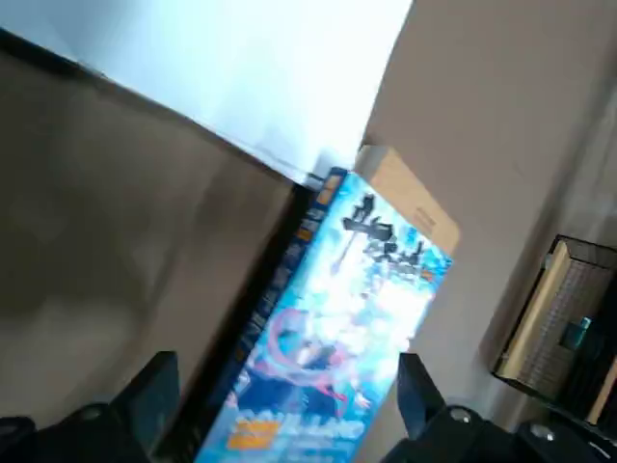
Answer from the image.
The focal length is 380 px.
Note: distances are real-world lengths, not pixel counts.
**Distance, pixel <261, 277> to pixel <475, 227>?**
298 millimeters

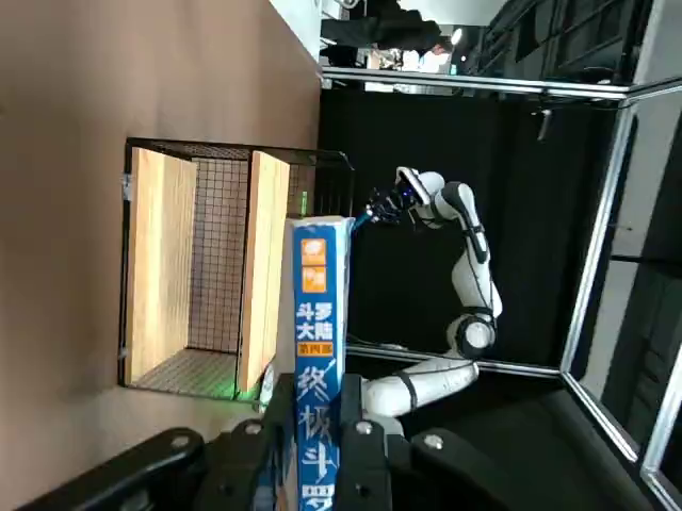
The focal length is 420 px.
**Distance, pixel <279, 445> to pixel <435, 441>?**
44 millimeters

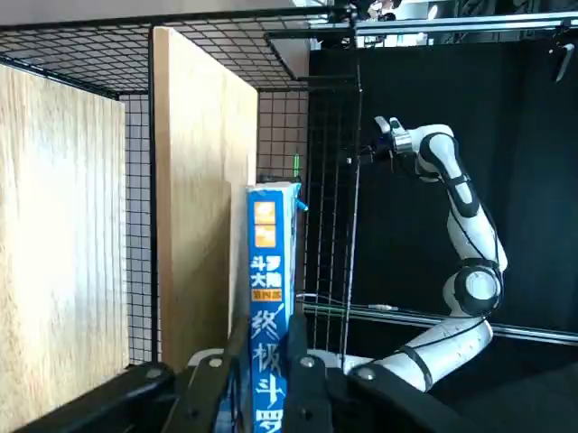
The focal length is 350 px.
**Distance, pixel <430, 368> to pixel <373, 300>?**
715 millimeters

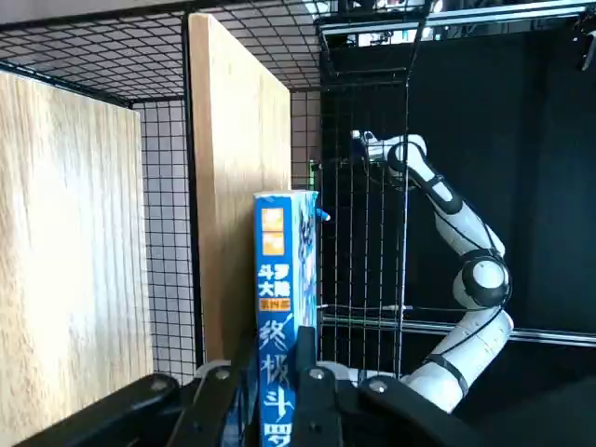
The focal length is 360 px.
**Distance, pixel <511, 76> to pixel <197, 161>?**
1381 millimeters

